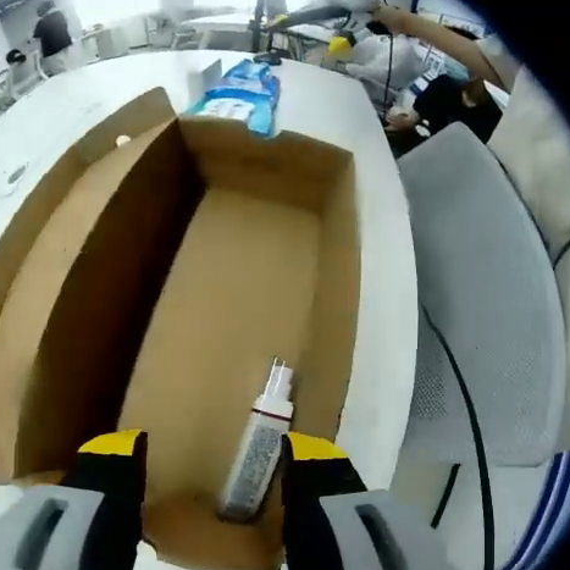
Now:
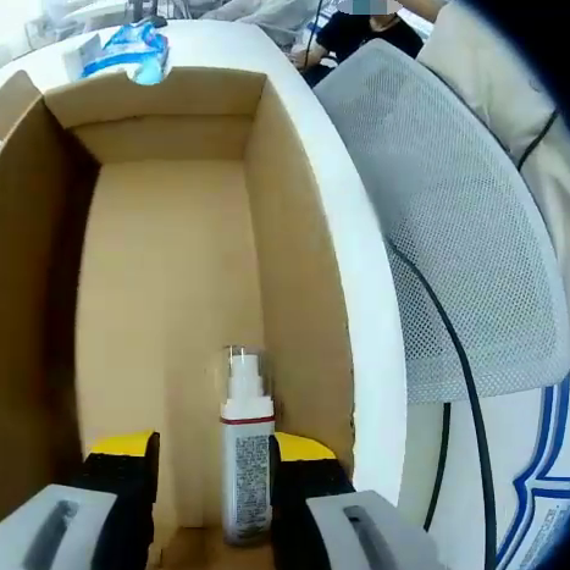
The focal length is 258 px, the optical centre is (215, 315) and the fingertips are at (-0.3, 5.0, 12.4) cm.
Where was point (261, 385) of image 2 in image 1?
[289, 392]
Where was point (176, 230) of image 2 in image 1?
[256, 258]
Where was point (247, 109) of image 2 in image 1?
[331, 176]
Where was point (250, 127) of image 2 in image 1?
[331, 191]
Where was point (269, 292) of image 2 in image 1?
[314, 324]
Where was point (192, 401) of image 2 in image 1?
[231, 392]
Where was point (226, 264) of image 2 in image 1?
[287, 295]
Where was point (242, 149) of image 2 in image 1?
[321, 206]
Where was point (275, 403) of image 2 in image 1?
[294, 409]
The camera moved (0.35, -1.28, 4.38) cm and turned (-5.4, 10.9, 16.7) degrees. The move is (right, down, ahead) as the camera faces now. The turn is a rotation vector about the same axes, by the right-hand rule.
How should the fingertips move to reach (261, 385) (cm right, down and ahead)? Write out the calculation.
Same point in image 1: (289, 392)
Lens distortion: small
With the camera's turn undone = (289, 392) rotated by (5.4, -10.9, -16.7) degrees = (252, 348)
Disparity in y = 348 - 385 = -37 px
Pixels from centre = 348 - 315 = 33 px
Depth = (focal length · move down - pixels from centre · move ahead) / disparity = (258 · (-1.28) - 33 · 4.38) / (-37) = (-330.24 - 144.54) / (-37) = -474.78 / (-37) = 12.8 cm
Right of the camera ≈ 2.4 cm
Down from the camera ≈ 3.6 cm
Offset = (right, down, depth) - fingertips = (2.4, 3.6, 12.8) - (-0.3, 5.0, 12.4) = (2.7, -1.4, 0.4) cm
If I closed now, would that point be between the fingertips? maybe
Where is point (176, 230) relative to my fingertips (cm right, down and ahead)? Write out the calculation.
Same point in image 1: (256, 258)
Lens distortion: too large to triangulate
Estimated depth ≈ 17.2 cm
Right of the camera ≈ -2.7 cm
Down from the camera ≈ -5.9 cm
Offset = (right, down, depth) - fingertips = (-2.7, -5.9, 17.2) - (-0.3, 5.0, 12.4) = (-2.4, -10.9, 4.8) cm
If I closed now, would that point be between the fingertips? no
